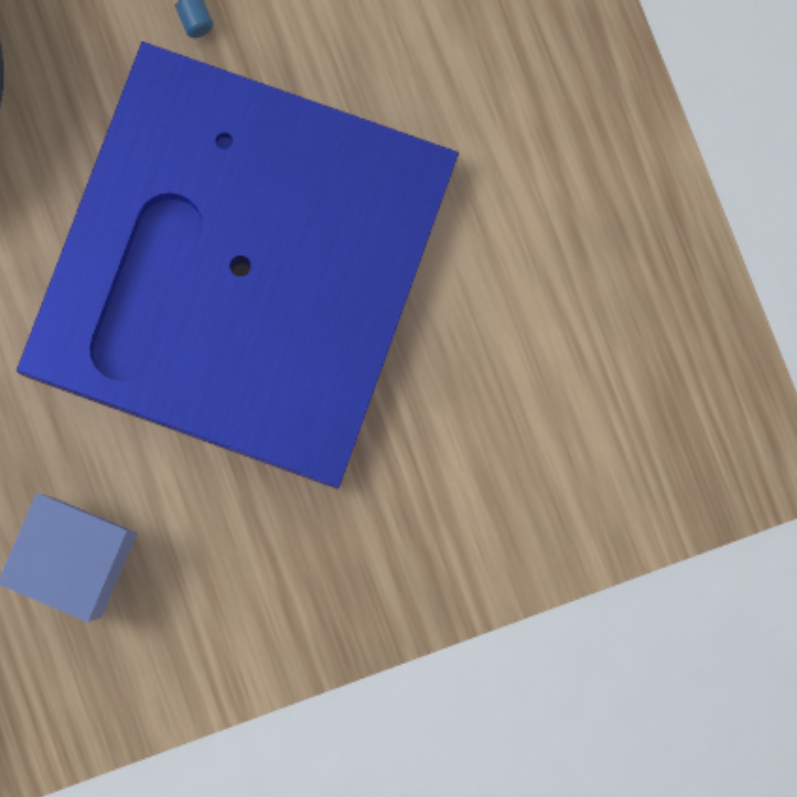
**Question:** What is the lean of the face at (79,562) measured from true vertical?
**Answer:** approximately 90 deg

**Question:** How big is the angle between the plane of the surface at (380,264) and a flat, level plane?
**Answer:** approximately 0 deg

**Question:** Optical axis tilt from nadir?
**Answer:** approximately 9 deg

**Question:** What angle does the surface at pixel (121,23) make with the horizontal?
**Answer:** approximately 0 deg

